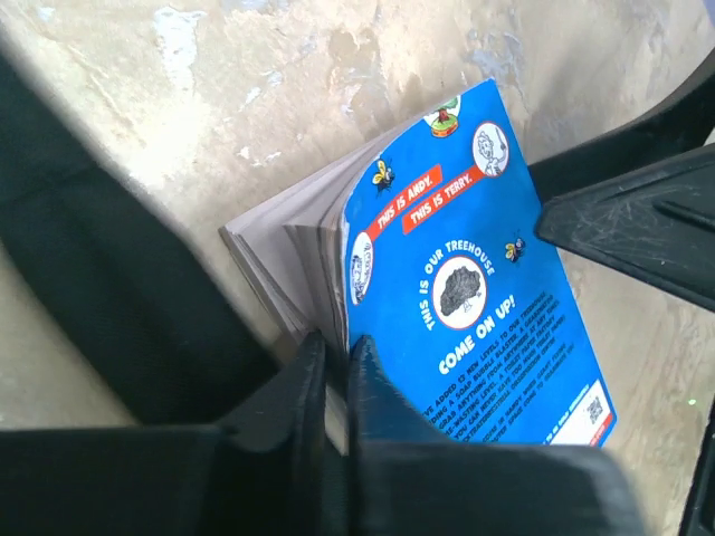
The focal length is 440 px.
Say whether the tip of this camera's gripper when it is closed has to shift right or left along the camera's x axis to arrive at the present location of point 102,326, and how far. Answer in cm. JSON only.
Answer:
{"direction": "left", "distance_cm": 6.9}

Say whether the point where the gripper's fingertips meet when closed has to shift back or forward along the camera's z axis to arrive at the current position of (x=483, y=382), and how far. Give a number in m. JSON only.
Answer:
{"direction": "forward", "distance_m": 0.033}

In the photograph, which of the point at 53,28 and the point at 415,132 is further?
the point at 415,132

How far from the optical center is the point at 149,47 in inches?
5.28

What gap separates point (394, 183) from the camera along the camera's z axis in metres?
0.15

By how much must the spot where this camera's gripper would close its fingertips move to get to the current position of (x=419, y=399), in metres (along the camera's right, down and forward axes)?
(0.029, 0.023, 0.014)

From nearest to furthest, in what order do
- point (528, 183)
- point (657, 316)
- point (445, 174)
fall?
point (445, 174), point (528, 183), point (657, 316)

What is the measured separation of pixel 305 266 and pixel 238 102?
2.42 inches

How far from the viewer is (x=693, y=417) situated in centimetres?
34.4

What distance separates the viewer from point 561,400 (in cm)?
21.0

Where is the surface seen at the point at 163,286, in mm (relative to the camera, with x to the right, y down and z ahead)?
(-63, 5, 136)

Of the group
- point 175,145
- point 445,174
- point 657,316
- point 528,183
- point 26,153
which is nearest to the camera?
point 26,153

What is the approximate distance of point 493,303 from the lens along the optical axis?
0.18 meters

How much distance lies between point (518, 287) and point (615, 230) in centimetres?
5.9

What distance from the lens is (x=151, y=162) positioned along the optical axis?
0.14 m

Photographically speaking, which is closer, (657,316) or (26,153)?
(26,153)

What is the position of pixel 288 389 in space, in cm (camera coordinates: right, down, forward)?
(-1.6, 2.5, 9.3)

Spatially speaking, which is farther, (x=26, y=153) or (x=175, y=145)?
(x=175, y=145)

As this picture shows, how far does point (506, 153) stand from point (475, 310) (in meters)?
0.07

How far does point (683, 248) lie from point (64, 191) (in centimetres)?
18.5

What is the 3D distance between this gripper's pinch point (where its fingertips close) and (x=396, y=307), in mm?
24

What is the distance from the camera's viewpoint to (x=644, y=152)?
199mm

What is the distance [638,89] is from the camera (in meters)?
0.29

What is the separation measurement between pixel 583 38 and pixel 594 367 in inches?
7.53

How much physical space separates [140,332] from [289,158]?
0.08 metres

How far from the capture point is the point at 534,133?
0.23m

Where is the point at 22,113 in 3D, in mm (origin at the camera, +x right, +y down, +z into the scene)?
(-92, -42, 115)
